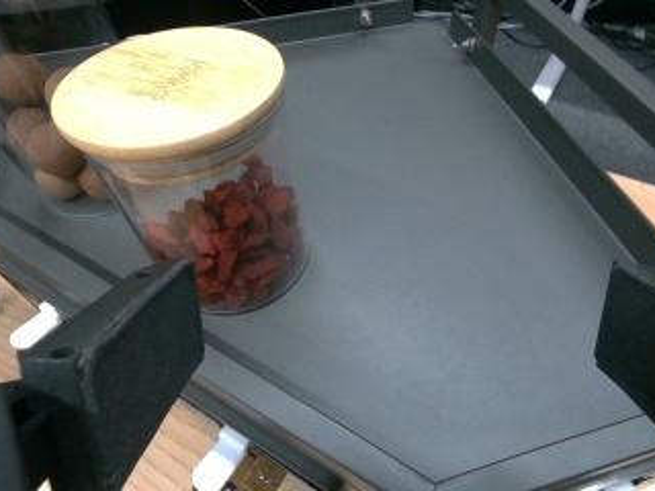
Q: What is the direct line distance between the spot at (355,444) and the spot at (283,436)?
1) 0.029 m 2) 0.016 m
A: 1) 0.029 m
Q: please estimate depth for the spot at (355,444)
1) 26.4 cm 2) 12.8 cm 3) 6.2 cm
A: 2) 12.8 cm
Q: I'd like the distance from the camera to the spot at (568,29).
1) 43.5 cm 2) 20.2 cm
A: 2) 20.2 cm
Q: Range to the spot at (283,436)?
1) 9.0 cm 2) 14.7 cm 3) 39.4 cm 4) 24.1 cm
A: 2) 14.7 cm
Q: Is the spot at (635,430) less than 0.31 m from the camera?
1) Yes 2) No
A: 1) Yes
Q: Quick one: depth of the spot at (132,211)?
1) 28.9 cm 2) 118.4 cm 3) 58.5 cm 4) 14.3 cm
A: 4) 14.3 cm
